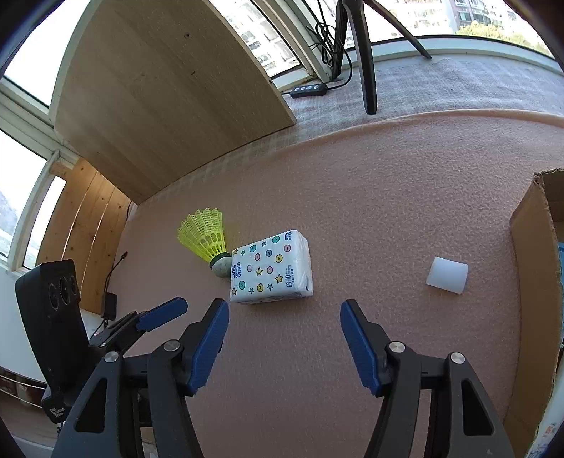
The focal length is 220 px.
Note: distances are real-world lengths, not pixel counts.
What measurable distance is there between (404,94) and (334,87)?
0.113 m

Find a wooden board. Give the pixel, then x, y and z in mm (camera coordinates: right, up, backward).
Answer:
(157, 91), at (-200, 230, -266)

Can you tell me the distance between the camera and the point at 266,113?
0.953 ft

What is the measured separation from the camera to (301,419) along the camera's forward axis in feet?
0.437

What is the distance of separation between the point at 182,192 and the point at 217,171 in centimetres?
10.5

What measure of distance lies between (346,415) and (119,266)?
2.092 feet

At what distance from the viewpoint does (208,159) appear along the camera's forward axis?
388mm

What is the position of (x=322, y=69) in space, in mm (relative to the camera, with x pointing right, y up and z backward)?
(66, 267, -292)

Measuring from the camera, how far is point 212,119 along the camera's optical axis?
0.310 metres

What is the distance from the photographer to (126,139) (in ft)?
1.179

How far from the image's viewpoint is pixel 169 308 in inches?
7.35

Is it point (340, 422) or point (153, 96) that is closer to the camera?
point (340, 422)

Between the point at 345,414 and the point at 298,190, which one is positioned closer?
the point at 345,414

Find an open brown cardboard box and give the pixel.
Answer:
(532, 266)

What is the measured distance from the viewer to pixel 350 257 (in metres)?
0.177

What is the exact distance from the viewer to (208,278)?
0.260 m

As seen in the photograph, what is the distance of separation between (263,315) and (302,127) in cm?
24.7

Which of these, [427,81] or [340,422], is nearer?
[340,422]

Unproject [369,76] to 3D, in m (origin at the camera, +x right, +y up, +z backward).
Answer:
(0.102, 0.183, -0.201)
